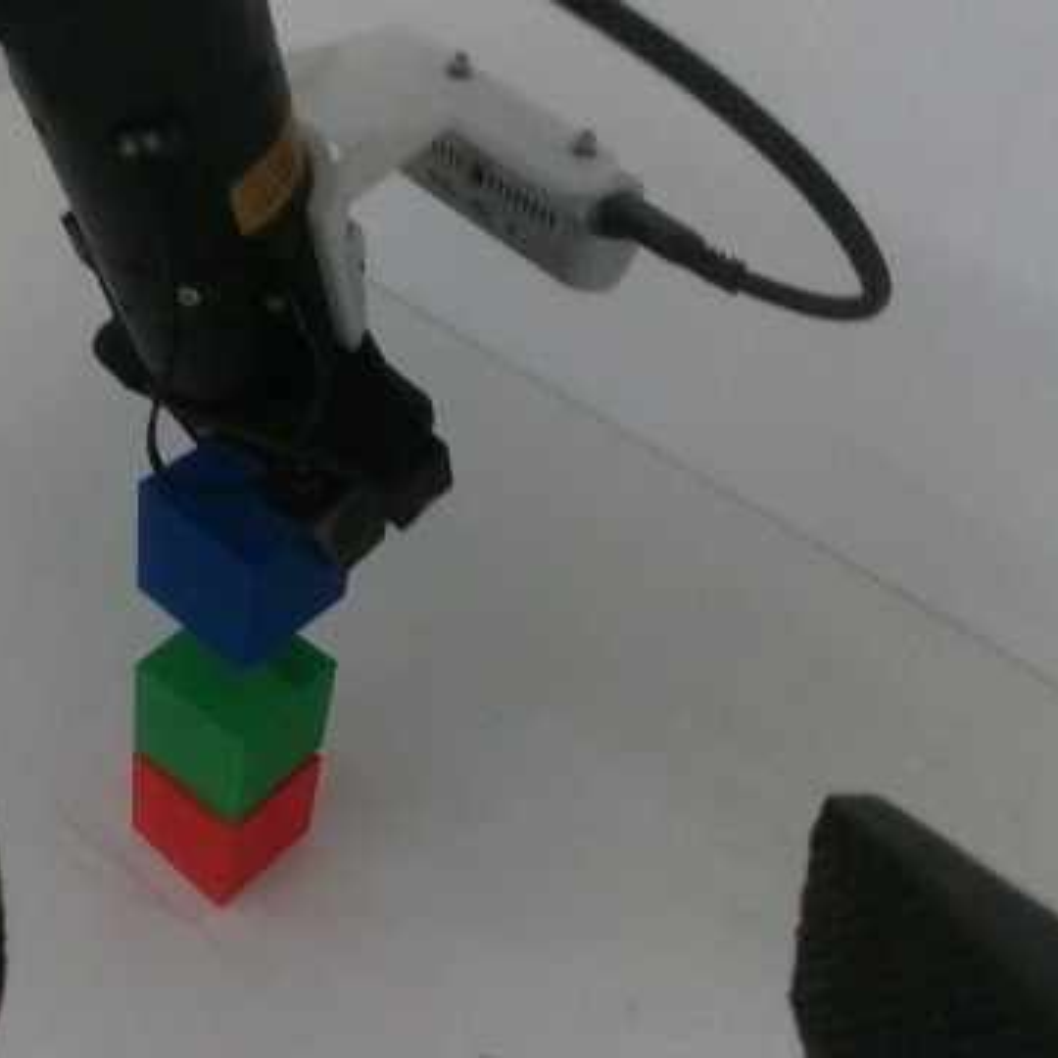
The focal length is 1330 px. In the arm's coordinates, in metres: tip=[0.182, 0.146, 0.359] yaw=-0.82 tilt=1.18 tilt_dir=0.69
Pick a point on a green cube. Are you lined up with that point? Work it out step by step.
Green cube: at (230, 724)
Going straight down, the gripper lands: below the picture
Offset right in the picture ≈ -0.010 m
Offset up in the picture ≈ 0.210 m
Picture right, in the arm's axes = (cos(yaw), sin(yaw)) = (cos(-0.82), sin(-0.82)) = (0.682, -0.731)
Picture up, in the arm's axes = (-sin(yaw), cos(yaw)) = (0.731, 0.682)
Move = offset right × picture right + offset up × picture up = -0.010 × (0.682, -0.731) + 0.210 × (0.731, 0.682) = (0.147, 0.151) m
Goal = tip + move = (0.182, 0.146) + (0.147, 0.151) = (0.329, 0.297) m
Distance to move = √(0.147² + 0.151²) = 0.211 m
Lined up (within 0.02 m)? 0.211 ≥ 0.02, so no
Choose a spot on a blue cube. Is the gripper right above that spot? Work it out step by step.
Blue cube: at (230, 571)
Going straight down, the gripper lands: below the picture
Offset right in the picture ≈ -0.016 m
Offset up in the picture ≈ 0.215 m
Picture right, in the arm's axes = (cos(yaw), sin(yaw)) = (cos(-0.82), sin(-0.82)) = (0.682, -0.731)
Picture up, in the arm's axes = (-sin(yaw), cos(yaw)) = (0.731, 0.682)
Move = offset right × picture right + offset up × picture up = -0.016 × (0.682, -0.731) + 0.215 × (0.731, 0.682) = (0.146, 0.158) m
Goal = tip + move = (0.182, 0.146) + (0.146, 0.158) = (0.328, 0.304) m
Distance to move = √(0.146² + 0.158²) = 0.215 m
Lined up (within 0.02 m)? 0.215 ≥ 0.02, so no
